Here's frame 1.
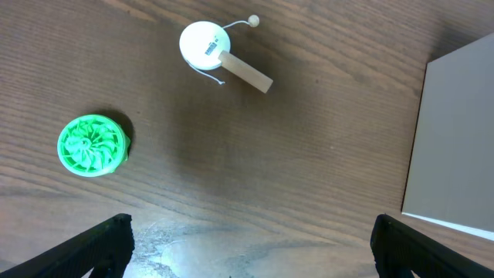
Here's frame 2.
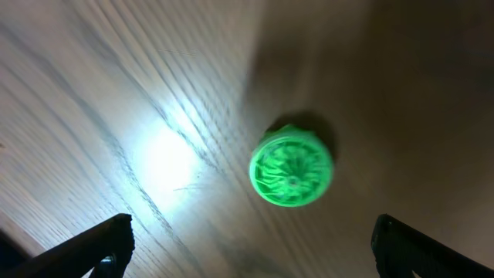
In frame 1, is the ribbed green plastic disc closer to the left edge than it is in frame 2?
Yes
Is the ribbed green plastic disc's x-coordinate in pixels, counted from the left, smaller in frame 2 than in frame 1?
No
